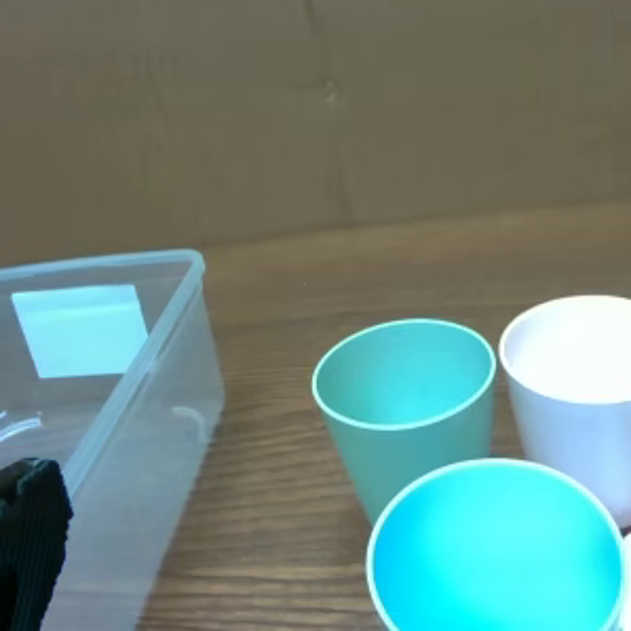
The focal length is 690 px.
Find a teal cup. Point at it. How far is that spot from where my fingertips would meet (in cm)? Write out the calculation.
Where the fingertips would meet: pixel (380, 499), depth ≈ 9.5 cm
Teal cup: pixel (404, 376), depth ≈ 33.2 cm
Forward = object depth - fingertip depth = 33.2 - 9.5 = 23.7 cm
Right of the fingertips ≈ 1.1 cm
Down from the fingertips ≈ 2.7 cm
Total distance = sqrt(forward^2 + right^2 + down^2) = sqrt(23.7^2 + 1.1^2 + 2.7^2) = 23.9 cm
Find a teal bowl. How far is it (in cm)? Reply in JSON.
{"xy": [494, 558], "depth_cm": 24.2}
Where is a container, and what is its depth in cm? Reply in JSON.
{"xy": [43, 359], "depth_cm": 43.0}
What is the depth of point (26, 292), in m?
0.414
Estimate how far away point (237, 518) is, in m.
0.343
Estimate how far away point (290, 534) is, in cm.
32.8
